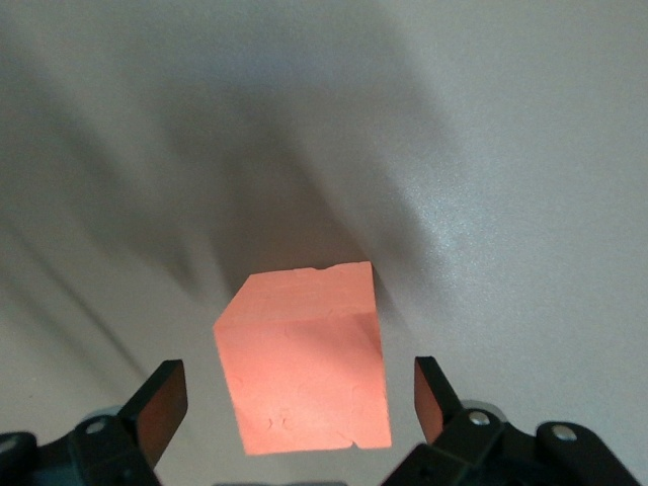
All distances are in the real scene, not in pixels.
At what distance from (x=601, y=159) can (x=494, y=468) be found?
0.156m

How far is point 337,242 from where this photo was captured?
201mm

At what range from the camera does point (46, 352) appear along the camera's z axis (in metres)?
0.228

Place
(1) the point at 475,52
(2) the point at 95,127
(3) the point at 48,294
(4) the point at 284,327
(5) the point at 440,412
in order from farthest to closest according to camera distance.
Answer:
(3) the point at 48,294 → (2) the point at 95,127 → (1) the point at 475,52 → (4) the point at 284,327 → (5) the point at 440,412

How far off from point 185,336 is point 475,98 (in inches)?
7.62

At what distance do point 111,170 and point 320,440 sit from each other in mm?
166

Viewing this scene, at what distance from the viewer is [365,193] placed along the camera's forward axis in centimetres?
19.4

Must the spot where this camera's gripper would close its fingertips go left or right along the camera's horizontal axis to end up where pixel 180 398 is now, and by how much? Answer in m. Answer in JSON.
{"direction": "left", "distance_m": 0.044}

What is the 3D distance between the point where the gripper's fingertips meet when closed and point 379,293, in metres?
0.066

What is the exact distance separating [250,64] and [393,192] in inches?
3.61

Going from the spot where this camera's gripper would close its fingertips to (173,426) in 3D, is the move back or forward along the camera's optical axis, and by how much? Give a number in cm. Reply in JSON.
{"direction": "back", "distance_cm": 2.6}

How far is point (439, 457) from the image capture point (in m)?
0.091

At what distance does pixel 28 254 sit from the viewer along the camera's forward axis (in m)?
0.215

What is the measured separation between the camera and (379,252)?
0.200m

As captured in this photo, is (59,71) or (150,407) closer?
(150,407)

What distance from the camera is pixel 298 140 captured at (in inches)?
7.52

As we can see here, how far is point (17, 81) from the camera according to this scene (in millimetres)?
195

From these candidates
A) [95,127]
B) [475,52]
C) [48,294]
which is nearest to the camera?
[475,52]

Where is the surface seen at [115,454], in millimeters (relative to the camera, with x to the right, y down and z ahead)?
(-51, 51, 94)

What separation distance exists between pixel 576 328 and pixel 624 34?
13.9 cm

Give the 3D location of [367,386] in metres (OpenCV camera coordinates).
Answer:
(0.015, 0.054, 0.148)

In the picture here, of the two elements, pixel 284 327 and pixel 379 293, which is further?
pixel 379 293

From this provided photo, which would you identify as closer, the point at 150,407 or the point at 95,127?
the point at 150,407

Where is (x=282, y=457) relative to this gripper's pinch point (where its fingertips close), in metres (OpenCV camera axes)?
(-0.015, 0.067, 0.069)

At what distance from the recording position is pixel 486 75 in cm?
17.8

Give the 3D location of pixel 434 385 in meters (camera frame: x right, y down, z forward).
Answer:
(0.036, 0.047, 0.130)

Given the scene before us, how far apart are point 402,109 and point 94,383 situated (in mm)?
231
